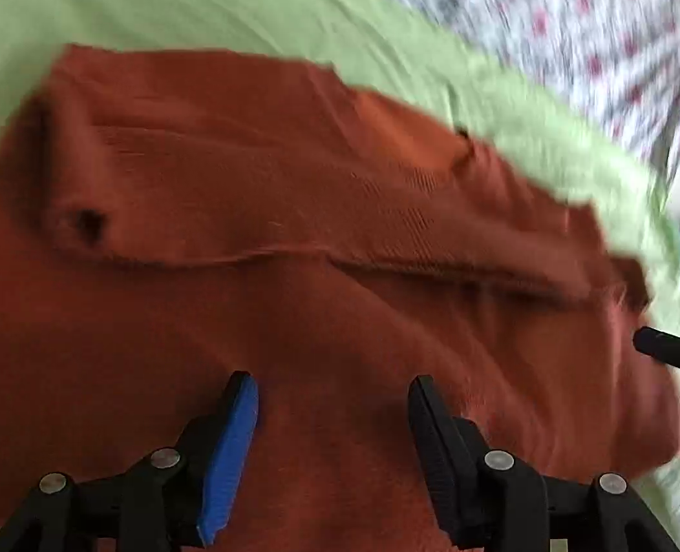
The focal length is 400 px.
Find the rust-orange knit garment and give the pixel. (276, 261)
